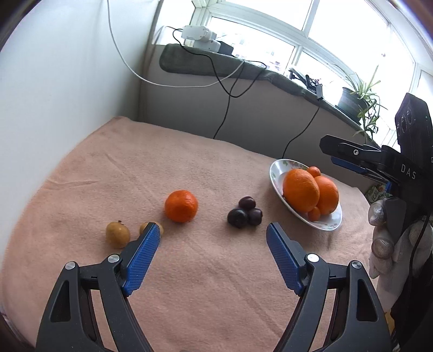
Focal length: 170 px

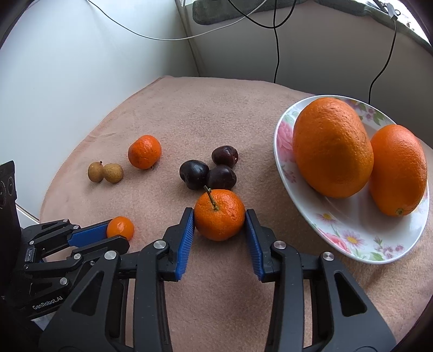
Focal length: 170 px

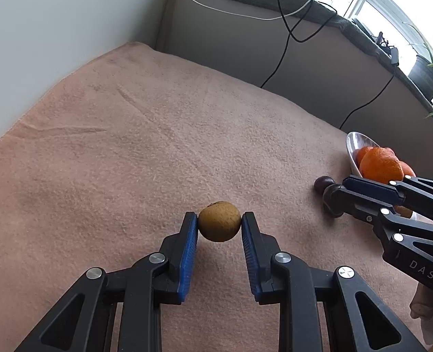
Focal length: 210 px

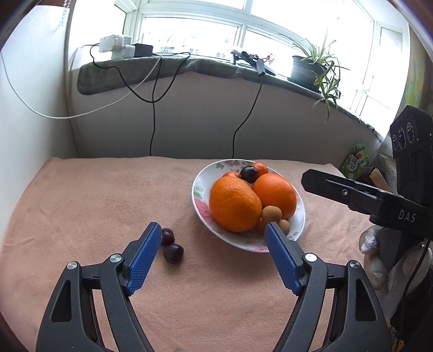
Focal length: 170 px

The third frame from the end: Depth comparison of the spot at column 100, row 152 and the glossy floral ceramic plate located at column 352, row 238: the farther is the spot at column 100, row 152.
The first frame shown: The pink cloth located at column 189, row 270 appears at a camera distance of 15.6 cm.
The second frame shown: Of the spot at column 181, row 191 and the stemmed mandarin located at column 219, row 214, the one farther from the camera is the spot at column 181, row 191.
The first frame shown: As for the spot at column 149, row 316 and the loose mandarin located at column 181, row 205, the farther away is the loose mandarin located at column 181, row 205.
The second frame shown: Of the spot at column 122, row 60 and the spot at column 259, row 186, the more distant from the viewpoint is the spot at column 122, row 60.
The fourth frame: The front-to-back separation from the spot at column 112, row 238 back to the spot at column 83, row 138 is 19.4 cm.
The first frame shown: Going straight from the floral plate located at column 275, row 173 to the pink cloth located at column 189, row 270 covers 23.0 cm.
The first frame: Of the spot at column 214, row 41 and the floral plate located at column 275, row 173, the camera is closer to the floral plate located at column 275, row 173.
